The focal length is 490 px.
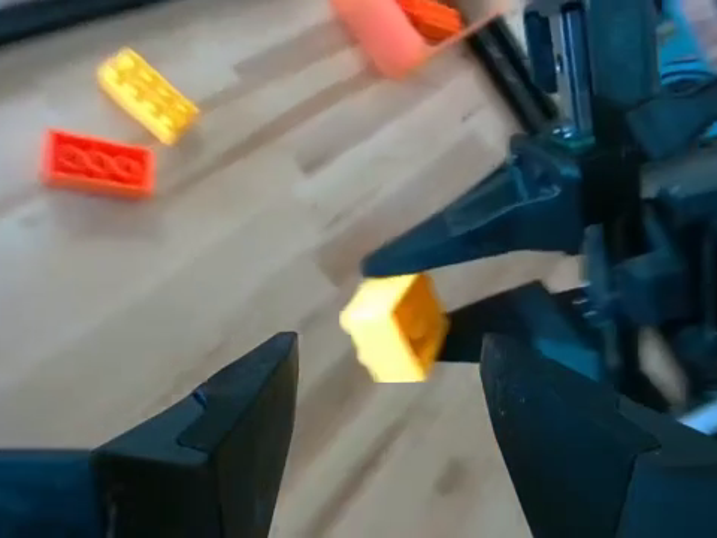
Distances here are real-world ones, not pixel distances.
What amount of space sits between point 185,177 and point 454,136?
1.044ft

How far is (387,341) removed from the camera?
0.544ft

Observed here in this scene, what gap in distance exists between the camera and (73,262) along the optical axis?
316 mm

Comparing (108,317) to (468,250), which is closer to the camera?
(468,250)

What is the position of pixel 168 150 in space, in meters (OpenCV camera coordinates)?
(-0.146, -0.091, 0.370)

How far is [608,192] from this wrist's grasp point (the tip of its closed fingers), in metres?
0.091

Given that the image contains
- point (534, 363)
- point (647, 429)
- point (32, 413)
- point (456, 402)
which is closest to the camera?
point (647, 429)

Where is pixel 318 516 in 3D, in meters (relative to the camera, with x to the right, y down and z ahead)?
(-0.030, 0.187, 0.361)

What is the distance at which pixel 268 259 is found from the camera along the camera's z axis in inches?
15.49

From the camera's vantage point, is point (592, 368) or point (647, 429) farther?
point (592, 368)

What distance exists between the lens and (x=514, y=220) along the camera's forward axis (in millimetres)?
159

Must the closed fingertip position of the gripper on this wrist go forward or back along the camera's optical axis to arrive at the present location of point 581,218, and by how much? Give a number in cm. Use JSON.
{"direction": "forward", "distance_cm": 4.0}

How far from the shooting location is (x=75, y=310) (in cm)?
31.0

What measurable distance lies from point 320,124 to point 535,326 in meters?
0.328

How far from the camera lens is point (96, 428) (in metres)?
0.300

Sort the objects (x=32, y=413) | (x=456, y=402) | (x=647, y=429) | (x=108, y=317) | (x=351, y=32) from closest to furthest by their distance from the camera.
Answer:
(x=647, y=429), (x=32, y=413), (x=108, y=317), (x=456, y=402), (x=351, y=32)

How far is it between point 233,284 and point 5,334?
14.7 centimetres

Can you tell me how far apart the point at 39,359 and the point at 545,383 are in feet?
1.029

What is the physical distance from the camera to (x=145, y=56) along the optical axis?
0.378 m

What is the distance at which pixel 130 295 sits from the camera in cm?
33.0

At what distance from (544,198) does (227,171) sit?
29.9 centimetres

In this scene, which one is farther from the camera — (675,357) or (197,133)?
(197,133)

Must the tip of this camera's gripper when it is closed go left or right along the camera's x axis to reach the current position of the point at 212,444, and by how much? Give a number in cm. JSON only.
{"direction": "left", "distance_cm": 2.7}

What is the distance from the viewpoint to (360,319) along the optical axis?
0.540ft

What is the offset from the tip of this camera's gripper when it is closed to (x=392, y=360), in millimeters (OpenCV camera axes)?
(3, 12, 61)

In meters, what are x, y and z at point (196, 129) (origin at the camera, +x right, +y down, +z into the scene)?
(-0.130, -0.112, 0.387)

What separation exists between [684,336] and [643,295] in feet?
0.066
